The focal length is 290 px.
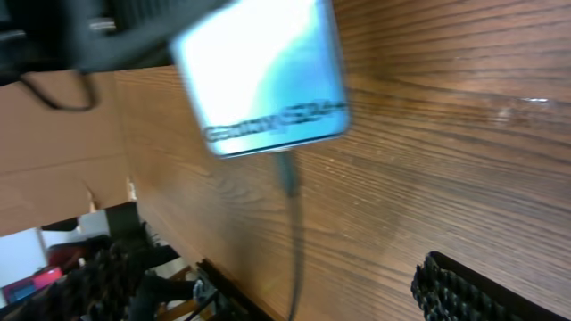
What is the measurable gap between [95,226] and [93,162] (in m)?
3.063

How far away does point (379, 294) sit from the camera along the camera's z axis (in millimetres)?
286

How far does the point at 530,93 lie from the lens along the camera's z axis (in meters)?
0.171

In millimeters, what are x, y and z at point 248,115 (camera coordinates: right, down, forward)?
(-16, -21, 137)

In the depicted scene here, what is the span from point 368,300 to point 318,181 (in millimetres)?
134

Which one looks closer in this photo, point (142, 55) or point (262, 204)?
point (142, 55)

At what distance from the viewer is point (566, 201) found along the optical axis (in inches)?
6.72

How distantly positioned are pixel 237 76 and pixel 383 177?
0.173m

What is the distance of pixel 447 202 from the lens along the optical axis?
0.721 ft

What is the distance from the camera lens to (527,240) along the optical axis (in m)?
0.188

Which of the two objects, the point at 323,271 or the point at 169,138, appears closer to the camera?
the point at 323,271

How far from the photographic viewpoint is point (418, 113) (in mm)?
221

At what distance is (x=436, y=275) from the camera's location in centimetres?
8.7

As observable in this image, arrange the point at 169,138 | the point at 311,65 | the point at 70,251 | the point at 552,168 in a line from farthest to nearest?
the point at 70,251 → the point at 169,138 → the point at 552,168 → the point at 311,65

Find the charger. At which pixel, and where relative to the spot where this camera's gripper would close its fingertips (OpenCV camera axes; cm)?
[285,176], offset (0.4, -1.3, 25.4)

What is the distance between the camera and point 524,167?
0.594 ft

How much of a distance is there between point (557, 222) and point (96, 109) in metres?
0.916

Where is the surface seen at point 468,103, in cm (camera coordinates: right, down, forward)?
(12.6, -3.8, 19.5)
